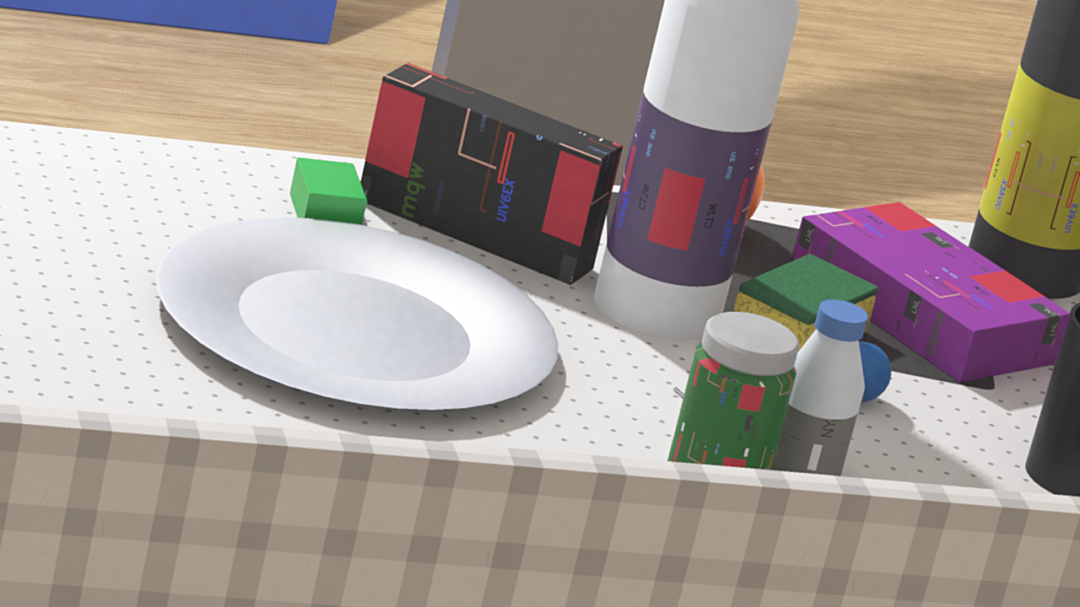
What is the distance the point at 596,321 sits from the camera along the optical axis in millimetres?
2860

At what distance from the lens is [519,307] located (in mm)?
2823

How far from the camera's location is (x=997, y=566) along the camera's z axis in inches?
95.46

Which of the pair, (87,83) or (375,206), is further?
(87,83)

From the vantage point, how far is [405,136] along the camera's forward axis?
2.922m

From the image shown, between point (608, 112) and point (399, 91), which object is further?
point (608, 112)

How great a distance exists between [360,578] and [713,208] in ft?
1.867

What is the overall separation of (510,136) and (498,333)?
0.166m

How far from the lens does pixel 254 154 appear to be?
9.804ft

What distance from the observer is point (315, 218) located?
2.887 metres

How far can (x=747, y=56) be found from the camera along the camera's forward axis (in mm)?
2773

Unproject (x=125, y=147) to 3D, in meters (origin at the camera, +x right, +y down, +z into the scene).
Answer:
(-0.288, -0.109, 2.954)

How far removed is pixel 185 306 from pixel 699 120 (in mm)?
360

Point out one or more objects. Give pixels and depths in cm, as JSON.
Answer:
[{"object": "box", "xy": [937, 292], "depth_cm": 292.2}]

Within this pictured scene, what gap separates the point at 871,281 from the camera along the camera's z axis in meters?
2.947

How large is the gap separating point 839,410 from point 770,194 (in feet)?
7.796

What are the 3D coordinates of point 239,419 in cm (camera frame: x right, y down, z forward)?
(-18.6, 7.2, 262.4)

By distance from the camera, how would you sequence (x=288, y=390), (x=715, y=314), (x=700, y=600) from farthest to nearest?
(x=715, y=314) > (x=288, y=390) > (x=700, y=600)
